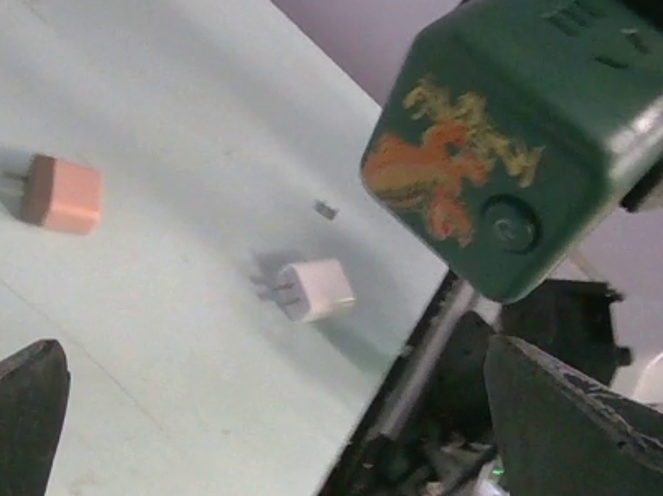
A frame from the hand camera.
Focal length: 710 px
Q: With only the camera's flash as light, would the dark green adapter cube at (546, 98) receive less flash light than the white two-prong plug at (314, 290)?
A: no
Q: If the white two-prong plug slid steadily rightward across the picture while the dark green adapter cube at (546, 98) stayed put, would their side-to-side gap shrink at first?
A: yes
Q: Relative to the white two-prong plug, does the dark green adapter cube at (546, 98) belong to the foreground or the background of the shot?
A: the foreground
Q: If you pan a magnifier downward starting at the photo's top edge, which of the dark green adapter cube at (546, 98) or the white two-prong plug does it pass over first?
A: the dark green adapter cube
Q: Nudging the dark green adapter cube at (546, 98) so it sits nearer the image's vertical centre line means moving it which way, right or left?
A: left
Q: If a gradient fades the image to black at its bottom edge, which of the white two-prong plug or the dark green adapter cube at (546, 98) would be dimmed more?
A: the white two-prong plug
